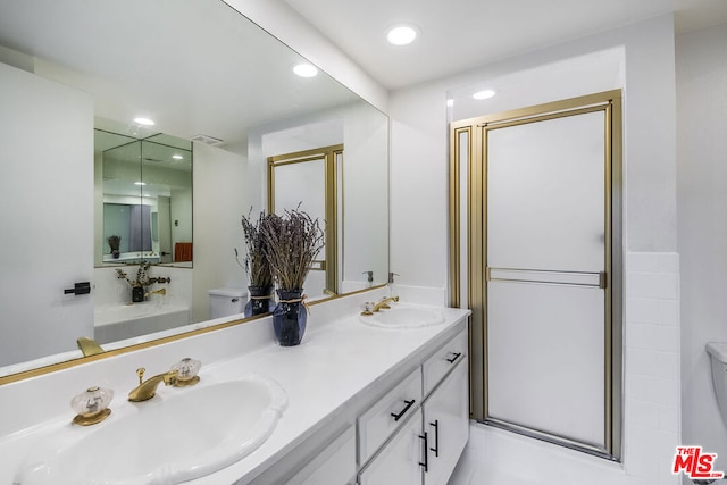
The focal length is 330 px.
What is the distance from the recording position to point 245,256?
4.16ft

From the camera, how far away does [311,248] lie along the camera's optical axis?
1367 mm

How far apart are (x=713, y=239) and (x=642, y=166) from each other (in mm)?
561

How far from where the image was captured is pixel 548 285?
1836 mm

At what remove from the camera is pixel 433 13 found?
149 centimetres

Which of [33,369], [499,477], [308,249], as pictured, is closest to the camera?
[33,369]

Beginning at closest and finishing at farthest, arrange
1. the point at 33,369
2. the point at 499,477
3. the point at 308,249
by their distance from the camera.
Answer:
the point at 33,369 < the point at 308,249 < the point at 499,477

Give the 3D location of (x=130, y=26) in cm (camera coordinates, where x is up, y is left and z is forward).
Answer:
(64, 69, 96)

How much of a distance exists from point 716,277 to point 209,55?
2497 millimetres

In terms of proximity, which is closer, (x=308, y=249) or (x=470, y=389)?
(x=308, y=249)

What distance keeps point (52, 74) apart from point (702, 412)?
2.90 meters

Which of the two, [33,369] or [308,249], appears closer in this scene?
[33,369]

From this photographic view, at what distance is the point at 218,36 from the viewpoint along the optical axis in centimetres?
120

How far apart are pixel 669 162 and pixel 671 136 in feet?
0.39

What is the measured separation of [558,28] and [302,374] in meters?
1.96

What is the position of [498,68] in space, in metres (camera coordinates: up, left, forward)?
(1.01, -0.78, 1.89)

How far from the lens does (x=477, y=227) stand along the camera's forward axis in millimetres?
2006

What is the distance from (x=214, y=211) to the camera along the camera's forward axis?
3.89 feet

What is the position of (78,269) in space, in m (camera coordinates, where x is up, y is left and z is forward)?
(-0.07, 0.77, 0.88)

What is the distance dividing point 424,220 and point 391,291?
527 mm

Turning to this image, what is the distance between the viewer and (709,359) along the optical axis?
161 centimetres

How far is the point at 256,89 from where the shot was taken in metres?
1.38

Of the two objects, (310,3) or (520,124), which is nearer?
(310,3)
